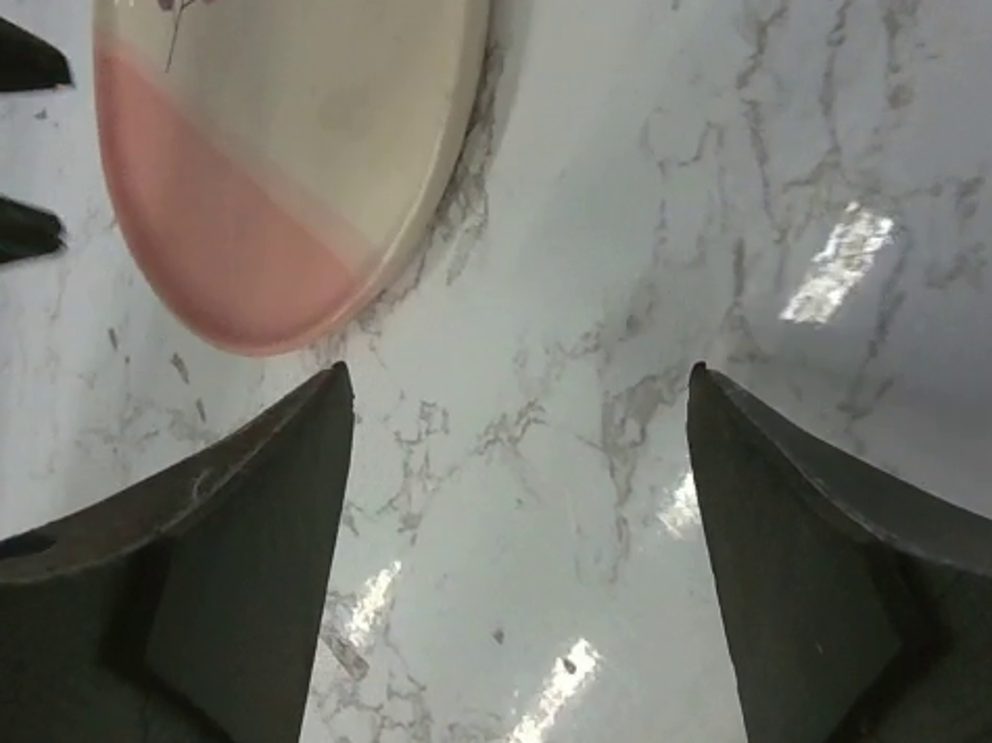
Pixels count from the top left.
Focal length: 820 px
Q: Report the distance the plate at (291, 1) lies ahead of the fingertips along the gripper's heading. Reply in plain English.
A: Counting only the direction the gripper points, the plate at (291, 1) is ahead of the jaw tips by 150 millimetres.
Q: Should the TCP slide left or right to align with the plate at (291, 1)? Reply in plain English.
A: Aligning the TCP with the plate at (291, 1) requires a shift to the left.
